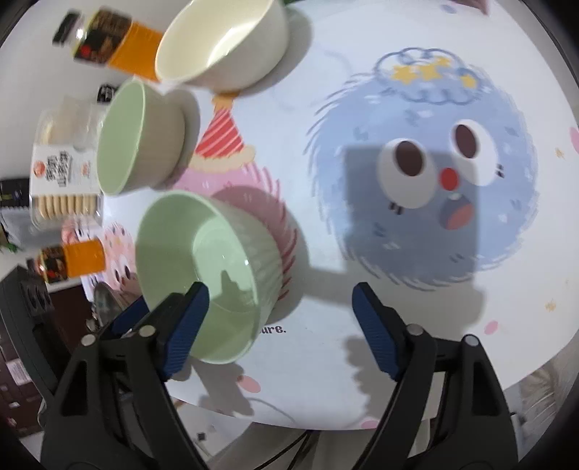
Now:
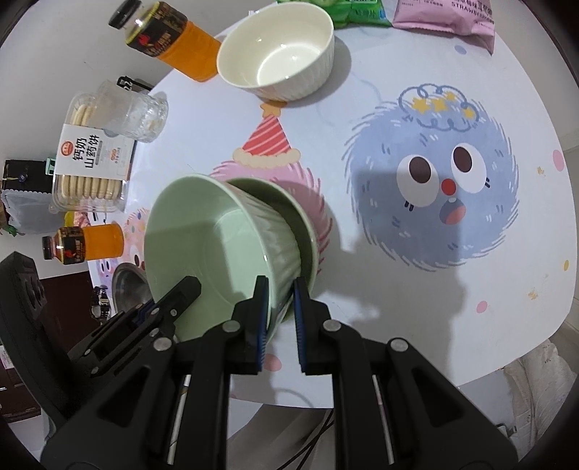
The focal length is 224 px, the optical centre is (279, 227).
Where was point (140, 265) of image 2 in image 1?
[121, 281]
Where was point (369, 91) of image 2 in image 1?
[336, 64]
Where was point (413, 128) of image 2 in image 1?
[396, 104]
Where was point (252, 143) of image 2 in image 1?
[204, 144]
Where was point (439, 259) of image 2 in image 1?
[438, 275]
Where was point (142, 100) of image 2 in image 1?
[100, 111]
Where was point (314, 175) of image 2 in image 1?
[272, 176]
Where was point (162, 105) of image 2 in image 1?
hidden
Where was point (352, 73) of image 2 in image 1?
[314, 45]
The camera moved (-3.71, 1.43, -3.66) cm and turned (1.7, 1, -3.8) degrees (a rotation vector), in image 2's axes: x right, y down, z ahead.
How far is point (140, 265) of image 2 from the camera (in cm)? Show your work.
In image 1: (121, 281)
Lens distortion: too large to triangulate
Depth ~ 32.2 cm
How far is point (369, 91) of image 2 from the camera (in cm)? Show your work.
In image 1: (336, 64)
Lens distortion: too large to triangulate
Depth ~ 16.8 cm
